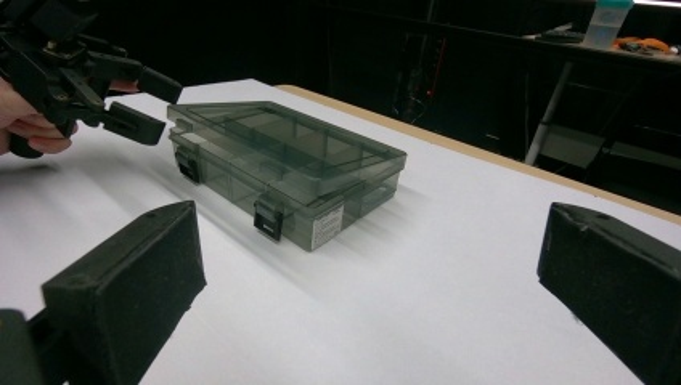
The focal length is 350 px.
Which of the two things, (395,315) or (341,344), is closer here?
(341,344)

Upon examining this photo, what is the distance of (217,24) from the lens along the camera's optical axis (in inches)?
43.59

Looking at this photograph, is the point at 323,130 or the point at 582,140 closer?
the point at 323,130

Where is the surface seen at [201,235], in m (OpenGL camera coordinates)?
(-0.108, -0.034, -0.273)

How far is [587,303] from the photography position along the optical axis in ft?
0.255

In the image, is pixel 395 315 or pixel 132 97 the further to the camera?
pixel 132 97

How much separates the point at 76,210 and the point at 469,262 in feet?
1.053

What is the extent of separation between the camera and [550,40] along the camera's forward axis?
1117 mm

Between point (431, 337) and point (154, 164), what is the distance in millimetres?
313

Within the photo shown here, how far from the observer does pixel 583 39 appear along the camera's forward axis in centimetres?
109.1

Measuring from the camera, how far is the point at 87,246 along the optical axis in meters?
0.249

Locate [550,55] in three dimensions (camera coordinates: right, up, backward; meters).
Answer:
(0.609, 0.396, -1.004)

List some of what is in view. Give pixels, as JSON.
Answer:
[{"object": "box", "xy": [281, 172]}]

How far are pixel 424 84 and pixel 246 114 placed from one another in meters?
1.853

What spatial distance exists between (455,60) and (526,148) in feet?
2.021

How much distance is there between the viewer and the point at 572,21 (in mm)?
1502

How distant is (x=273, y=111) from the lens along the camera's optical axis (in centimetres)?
41.8

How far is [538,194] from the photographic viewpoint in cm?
38.3
